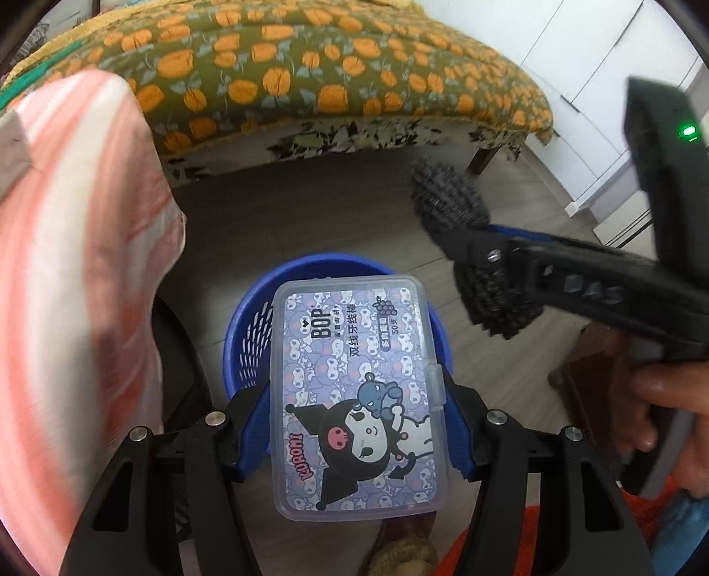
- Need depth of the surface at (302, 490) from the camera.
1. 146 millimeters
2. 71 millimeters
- 2. 71 millimeters
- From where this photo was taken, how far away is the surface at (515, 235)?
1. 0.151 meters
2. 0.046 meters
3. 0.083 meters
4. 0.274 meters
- 1. 0.151 meters
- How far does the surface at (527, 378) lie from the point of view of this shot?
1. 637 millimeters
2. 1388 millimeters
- 1. 637 millimeters
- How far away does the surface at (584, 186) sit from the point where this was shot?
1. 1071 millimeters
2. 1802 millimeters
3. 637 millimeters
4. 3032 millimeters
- 1. 1071 millimeters
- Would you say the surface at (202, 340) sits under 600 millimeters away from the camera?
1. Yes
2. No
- 1. Yes
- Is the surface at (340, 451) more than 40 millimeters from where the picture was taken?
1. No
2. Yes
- 2. Yes
